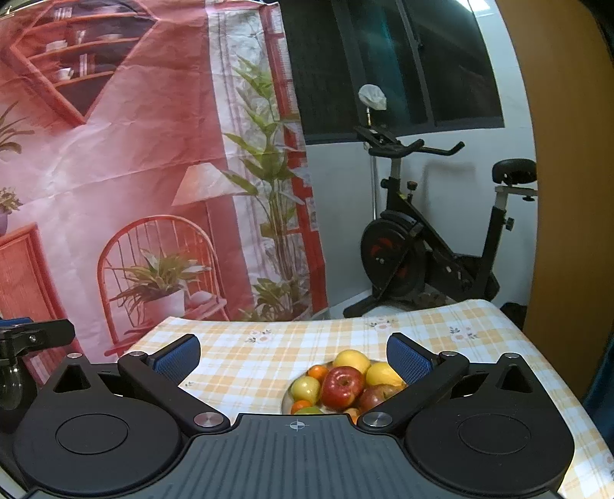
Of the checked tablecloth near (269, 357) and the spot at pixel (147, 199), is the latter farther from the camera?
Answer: yep
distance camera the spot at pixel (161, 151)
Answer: approximately 75.0 centimeters
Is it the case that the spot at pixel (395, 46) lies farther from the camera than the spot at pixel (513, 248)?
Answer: yep
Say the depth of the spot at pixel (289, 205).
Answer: approximately 111.9 centimeters
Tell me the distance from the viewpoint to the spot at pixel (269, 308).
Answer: approximately 111.9 centimeters
